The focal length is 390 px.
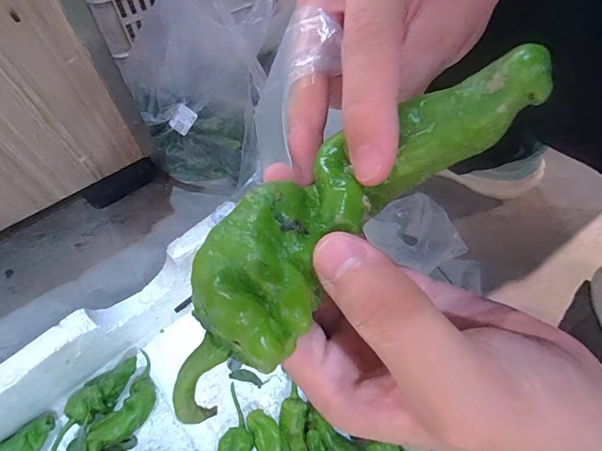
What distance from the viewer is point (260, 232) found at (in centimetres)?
11.7

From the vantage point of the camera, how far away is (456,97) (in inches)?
4.73

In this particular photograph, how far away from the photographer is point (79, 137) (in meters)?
0.461

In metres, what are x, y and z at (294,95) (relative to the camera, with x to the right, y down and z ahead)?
(-0.003, -0.051, 0.150)

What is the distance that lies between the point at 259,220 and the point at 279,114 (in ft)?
1.532

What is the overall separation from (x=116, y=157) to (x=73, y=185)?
2.69 inches

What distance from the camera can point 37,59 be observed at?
36.1cm

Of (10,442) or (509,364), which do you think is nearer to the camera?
(509,364)

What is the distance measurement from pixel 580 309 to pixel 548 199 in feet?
0.582

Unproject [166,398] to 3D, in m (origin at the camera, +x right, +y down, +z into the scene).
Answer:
(-0.174, 0.223, 0.492)

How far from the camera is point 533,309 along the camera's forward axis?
60.5 cm

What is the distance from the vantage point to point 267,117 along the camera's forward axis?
0.554 metres

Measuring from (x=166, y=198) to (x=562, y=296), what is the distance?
0.635 metres

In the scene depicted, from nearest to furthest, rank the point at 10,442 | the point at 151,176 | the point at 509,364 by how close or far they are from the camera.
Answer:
1. the point at 509,364
2. the point at 10,442
3. the point at 151,176

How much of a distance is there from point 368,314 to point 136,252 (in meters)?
0.566

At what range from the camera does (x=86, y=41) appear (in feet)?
1.851

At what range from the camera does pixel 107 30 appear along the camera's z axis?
0.564 meters

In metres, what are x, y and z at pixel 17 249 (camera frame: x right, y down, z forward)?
(-0.458, 0.039, 0.595)

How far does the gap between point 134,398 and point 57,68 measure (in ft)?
1.251

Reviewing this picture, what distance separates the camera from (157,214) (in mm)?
631

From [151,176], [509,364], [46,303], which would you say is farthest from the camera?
[151,176]

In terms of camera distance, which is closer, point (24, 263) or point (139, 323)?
point (139, 323)
